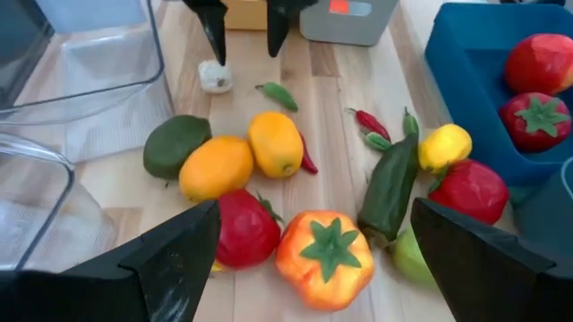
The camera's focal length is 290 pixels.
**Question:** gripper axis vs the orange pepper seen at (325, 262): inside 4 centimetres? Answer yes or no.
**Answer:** no

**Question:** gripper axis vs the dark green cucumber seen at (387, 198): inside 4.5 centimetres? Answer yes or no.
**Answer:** no

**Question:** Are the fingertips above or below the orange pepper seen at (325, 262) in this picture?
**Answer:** above

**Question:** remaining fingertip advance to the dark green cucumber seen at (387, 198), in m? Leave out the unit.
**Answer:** 0.155

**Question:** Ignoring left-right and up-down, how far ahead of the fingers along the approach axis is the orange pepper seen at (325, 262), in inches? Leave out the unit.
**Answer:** 3.2

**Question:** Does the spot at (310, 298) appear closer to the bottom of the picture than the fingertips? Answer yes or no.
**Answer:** yes

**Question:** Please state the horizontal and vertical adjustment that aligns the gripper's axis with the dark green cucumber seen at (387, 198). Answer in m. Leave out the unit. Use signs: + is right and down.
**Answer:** 0.081, 0.074

